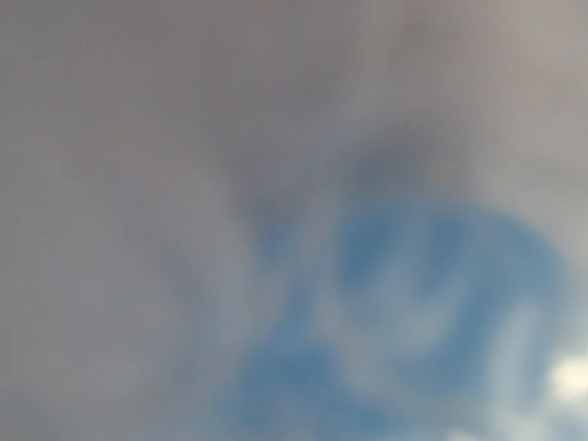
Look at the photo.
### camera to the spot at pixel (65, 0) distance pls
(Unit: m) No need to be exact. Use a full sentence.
In this image, the depth of the spot at pixel (65, 0) is roughly 0.10m.

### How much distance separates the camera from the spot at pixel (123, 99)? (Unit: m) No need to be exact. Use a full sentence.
In camera coordinates, the spot at pixel (123, 99) has a depth of 0.10m.

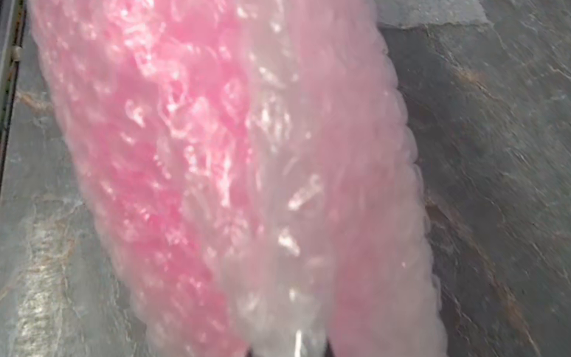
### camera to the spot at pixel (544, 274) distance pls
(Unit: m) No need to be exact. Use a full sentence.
In this image, the depth of the spot at pixel (544, 274) is roughly 0.32m.

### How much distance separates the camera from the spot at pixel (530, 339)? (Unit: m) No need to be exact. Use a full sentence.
In camera coordinates, the spot at pixel (530, 339) has a depth of 0.30m.

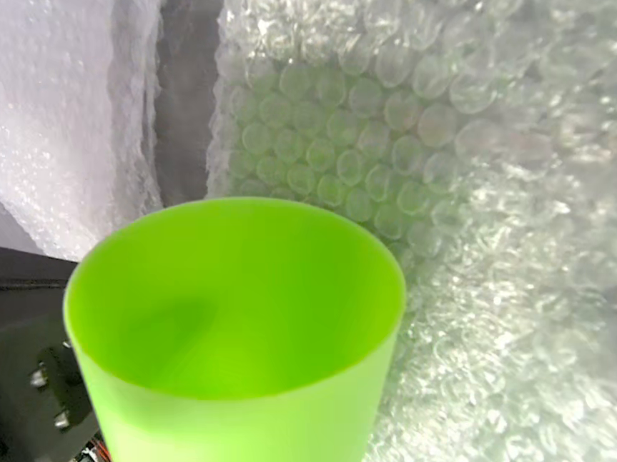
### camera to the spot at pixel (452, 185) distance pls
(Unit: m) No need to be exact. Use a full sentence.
In this image, the depth of the spot at pixel (452, 185) is roughly 0.12m.

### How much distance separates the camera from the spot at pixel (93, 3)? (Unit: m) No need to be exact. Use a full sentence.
In camera coordinates, the spot at pixel (93, 3) has a depth of 0.18m.

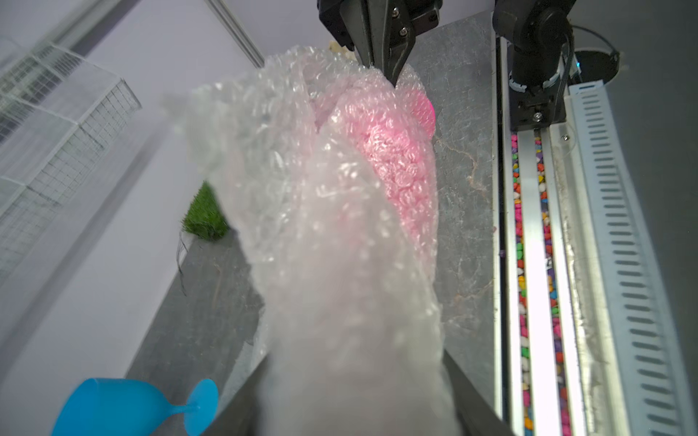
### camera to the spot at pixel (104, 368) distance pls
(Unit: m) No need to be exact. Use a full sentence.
In this image, the depth of the spot at pixel (104, 368) is roughly 0.54m.

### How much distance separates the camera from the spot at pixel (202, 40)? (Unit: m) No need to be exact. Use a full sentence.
In camera coordinates, the spot at pixel (202, 40) has a depth of 0.69m.

